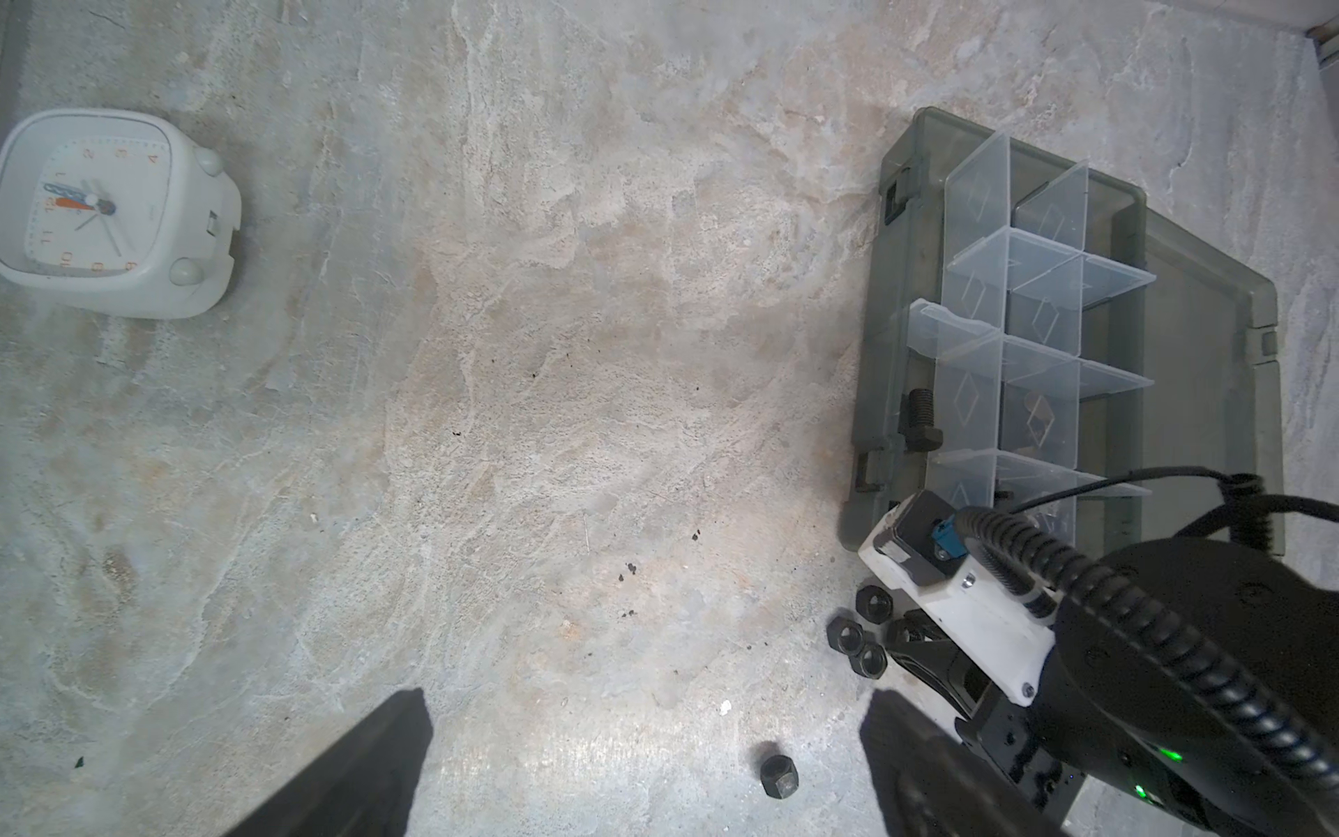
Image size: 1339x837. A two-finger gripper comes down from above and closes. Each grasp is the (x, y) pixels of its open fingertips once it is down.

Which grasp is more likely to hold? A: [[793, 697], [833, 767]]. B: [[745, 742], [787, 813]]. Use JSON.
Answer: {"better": "B", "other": "misses"}

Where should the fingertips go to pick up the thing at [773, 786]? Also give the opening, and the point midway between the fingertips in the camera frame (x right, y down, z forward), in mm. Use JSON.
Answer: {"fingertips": [[743, 769], [800, 773]], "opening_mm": 38, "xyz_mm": [79, 191, 293]}

